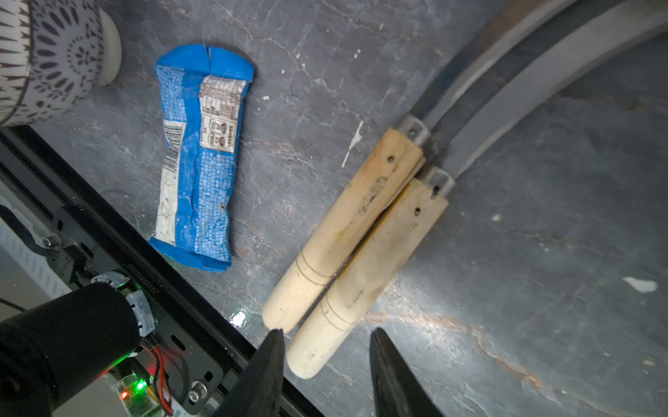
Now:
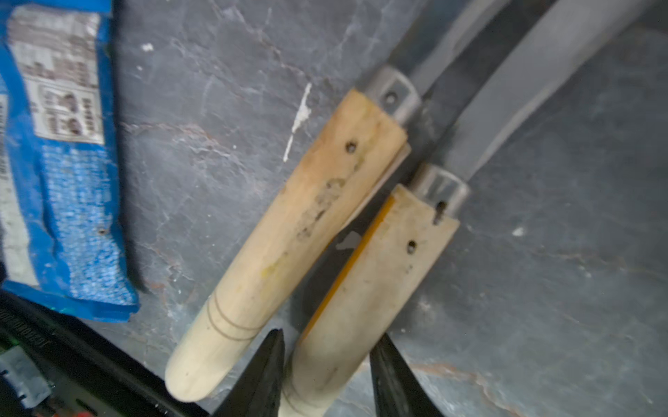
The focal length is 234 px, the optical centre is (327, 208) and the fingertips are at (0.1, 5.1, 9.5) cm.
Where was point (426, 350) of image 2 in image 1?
[434, 306]
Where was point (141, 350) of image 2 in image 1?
[222, 302]
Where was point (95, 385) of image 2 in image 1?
[187, 325]
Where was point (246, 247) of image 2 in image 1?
[326, 219]
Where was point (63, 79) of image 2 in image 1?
[223, 115]
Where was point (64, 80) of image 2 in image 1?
[223, 116]
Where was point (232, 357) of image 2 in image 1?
[311, 297]
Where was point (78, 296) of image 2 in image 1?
[197, 251]
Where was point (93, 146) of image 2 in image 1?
[228, 153]
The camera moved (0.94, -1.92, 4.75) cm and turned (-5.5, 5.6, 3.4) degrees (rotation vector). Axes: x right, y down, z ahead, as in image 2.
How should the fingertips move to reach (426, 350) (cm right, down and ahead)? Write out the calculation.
In image 1: (434, 306)
Lens distortion: small
Corrected for the turn = (434, 306) rotated by (5.5, -5.6, -3.4) degrees = (409, 272)
Shift in y = 272 - 350 = -78 px
Pixels from centre = 272 - 208 = 64 px
Depth = (focal length × move down - pixels from centre × move ahead) / shift = (234 × (-1.92) - 64 × 4.75) / (-78) = (-449.28 - 304) / (-78) = -753.28 / (-78) = 9.7 cm
Right of the camera ≈ 4.1 cm
Down from the camera ≈ 5.5 cm
Offset = (right, down, depth) - fingertips = (4.1, 5.5, 9.7) - (0.1, 5.1, 9.5) = (4.0, 0.4, 0.2) cm
Between the fingers? maybe
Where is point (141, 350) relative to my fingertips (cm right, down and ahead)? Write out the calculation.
In image 1: (222, 302)
Lens distortion: small
Corrected for the turn = (222, 302) rotated by (5.5, -5.6, -3.4) degrees = (203, 287)
Shift in y = 287 - 350 = -63 px
Pixels from centre = 287 - 208 = 79 px
Depth = (focal length × move down - pixels from centre × move ahead) / shift = (234 × (-1.92) - 79 × 4.75) / (-63) = (-449.28 - 375.25) / (-63) = -824.53 / (-63) = 13.1 cm
Right of the camera ≈ -10.4 cm
Down from the camera ≈ 7.5 cm
Offset = (right, down, depth) - fingertips = (-10.4, 7.5, 13.1) - (0.1, 5.1, 9.5) = (-10.5, 2.4, 3.6) cm
Between the fingers? no
